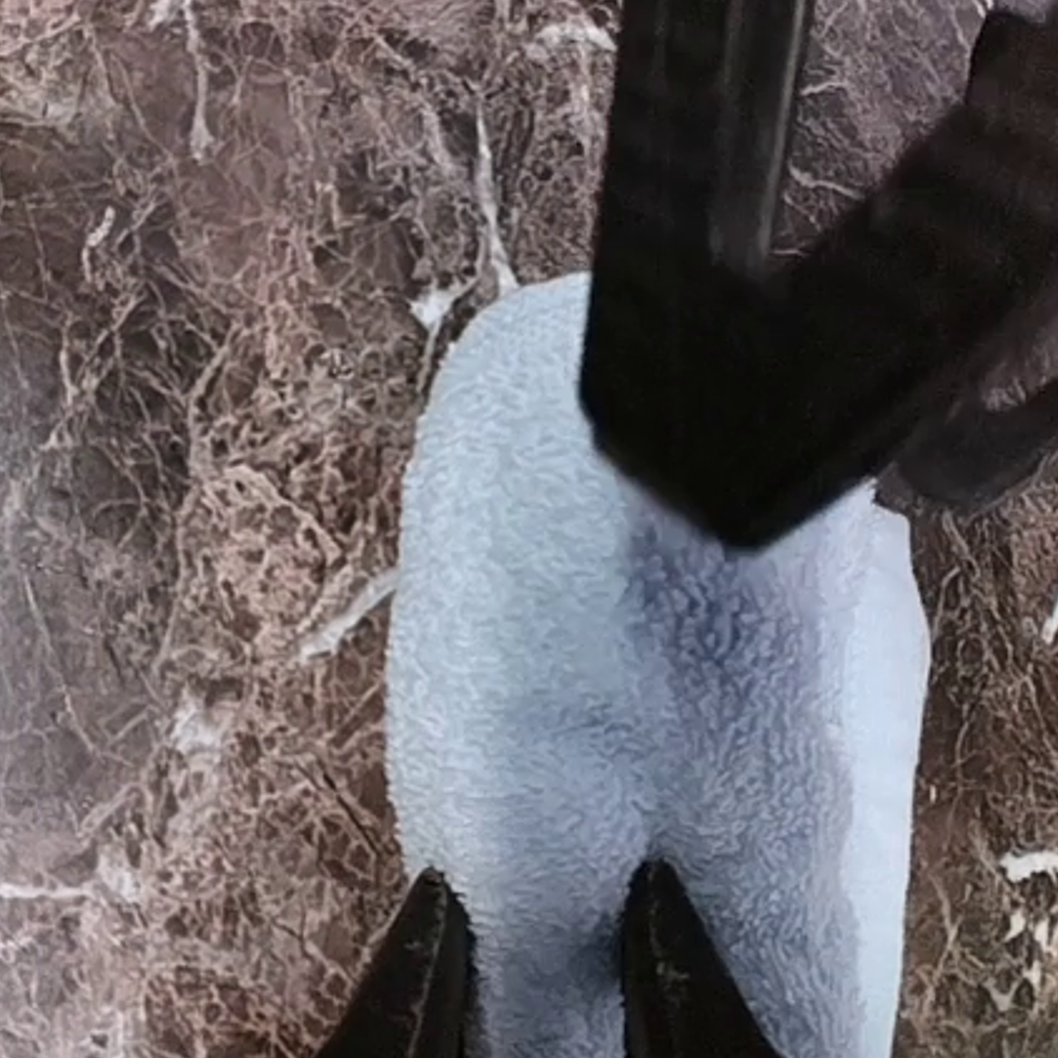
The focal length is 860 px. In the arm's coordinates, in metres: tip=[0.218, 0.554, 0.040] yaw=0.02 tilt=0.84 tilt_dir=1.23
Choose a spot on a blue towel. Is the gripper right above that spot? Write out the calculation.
Blue towel: pixel (623, 690)
Where the gripper would land: (544, 904)
Error right in the image ~ 0.008 m
Error up in the image ~ 0.026 m
Image right, in the arm's axes = (cos(yaw), sin(yaw)) = (cos(0.02), sin(0.02)) = (1.000, 0.020)
Image up, in the arm's axes = (-sin(yaw), cos(yaw)) = (-0.020, 1.000)
Move = error right * image right + error up * image up = 0.008 * (1.000, 0.020) + 0.026 * (-0.020, 1.000) = (0.007, 0.026) m
Goal = tip + move = (0.218, 0.554) + (0.007, 0.026) = (0.225, 0.580) m
Distance to move = sqrt(0.007**2 + 0.026**2) = 0.027 m
Lined up (within 0.02 m)? 0.027 >= 0.02, so no
